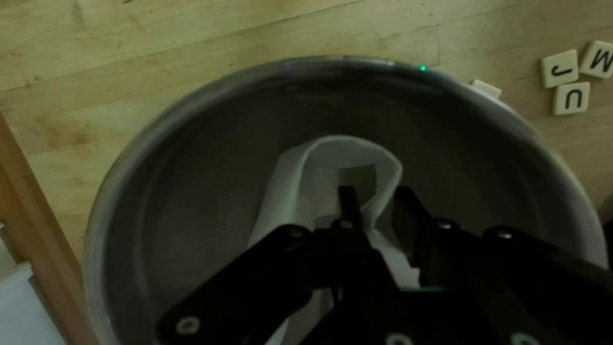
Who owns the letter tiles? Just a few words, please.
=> Can't tell from a photo
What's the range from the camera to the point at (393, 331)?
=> Roughly 7.1 cm.
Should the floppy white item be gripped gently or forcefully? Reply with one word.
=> Gently
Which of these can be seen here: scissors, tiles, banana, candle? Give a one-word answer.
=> Tiles
